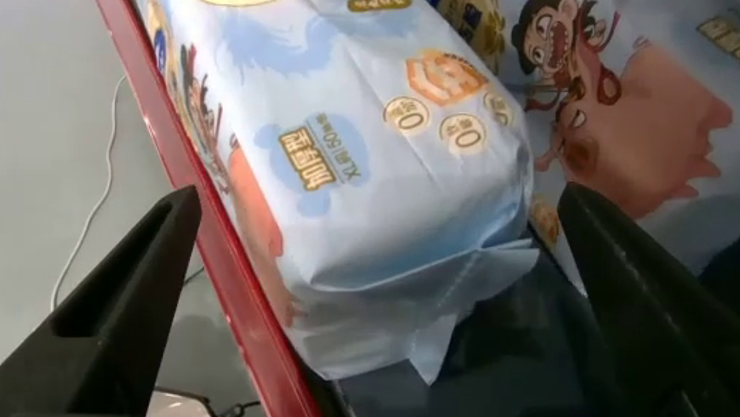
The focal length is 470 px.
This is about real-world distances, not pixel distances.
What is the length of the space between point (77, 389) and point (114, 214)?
1.22 m

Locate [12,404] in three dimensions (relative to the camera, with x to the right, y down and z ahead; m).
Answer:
(-0.052, 0.028, 0.062)

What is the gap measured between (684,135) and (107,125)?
140.2cm

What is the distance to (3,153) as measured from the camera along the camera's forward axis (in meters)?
1.22

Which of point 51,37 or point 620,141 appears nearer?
point 620,141

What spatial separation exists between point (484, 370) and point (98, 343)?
0.503ft

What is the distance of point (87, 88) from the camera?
1308mm

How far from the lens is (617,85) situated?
5.79 inches

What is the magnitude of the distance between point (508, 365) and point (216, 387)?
0.97m

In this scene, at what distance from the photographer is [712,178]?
12.9 centimetres

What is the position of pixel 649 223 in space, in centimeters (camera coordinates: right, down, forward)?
(8.8, 0.5, 15.0)

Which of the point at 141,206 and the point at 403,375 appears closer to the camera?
the point at 403,375

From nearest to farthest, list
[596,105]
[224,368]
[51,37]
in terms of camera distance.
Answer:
[596,105] < [224,368] < [51,37]

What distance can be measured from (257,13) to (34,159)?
139.6 cm

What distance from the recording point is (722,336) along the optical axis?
80 mm

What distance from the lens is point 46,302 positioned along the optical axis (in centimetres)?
102.8

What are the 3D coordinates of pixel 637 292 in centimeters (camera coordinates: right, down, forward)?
(5.2, 1.7, 9.3)

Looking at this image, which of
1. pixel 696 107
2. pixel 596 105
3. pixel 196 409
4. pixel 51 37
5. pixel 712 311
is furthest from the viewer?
pixel 51 37

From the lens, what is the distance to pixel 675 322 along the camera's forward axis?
8.4 centimetres

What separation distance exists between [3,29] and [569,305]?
1.87 m

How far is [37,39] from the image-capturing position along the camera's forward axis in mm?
1398

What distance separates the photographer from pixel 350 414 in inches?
7.13

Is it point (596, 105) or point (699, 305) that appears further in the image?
point (596, 105)
